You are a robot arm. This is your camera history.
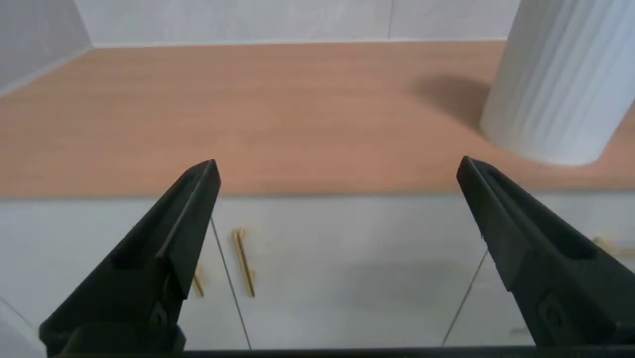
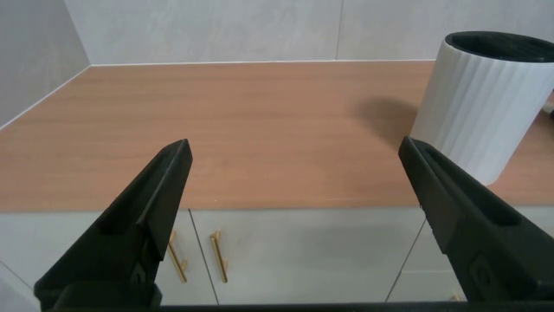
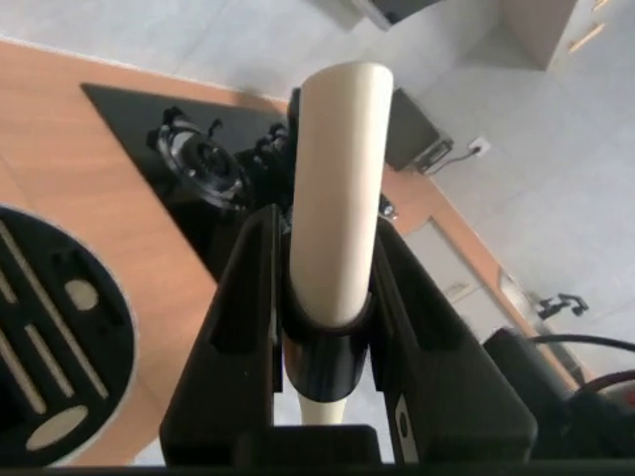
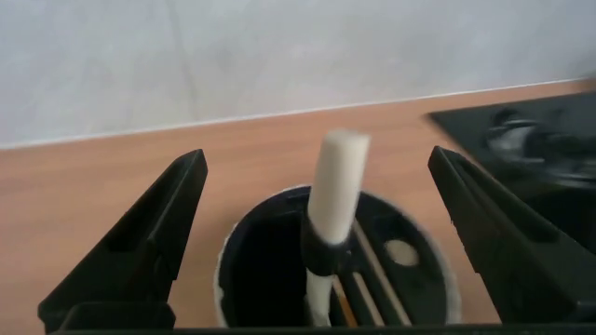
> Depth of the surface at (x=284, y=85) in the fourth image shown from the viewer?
67.7 cm
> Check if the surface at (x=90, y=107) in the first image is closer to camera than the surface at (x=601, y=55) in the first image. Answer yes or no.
No
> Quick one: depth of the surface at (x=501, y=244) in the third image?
189.8 cm
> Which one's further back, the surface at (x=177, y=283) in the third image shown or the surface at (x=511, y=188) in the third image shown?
The surface at (x=511, y=188) in the third image shown
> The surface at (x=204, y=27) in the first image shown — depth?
83.8 cm
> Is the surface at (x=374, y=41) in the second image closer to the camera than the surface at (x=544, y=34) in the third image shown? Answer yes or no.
Yes
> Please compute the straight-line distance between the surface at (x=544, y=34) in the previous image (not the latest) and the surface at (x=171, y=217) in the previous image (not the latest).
164.6 cm
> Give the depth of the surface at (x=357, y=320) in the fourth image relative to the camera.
16.3 cm
